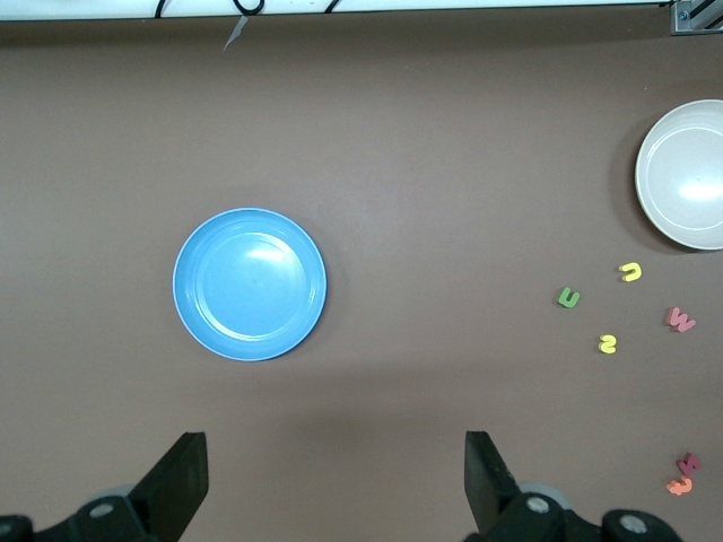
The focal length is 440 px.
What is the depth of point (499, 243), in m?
0.590
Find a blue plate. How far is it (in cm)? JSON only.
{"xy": [250, 276], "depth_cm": 57.8}
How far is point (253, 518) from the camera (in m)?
0.588
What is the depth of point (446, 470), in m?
0.591
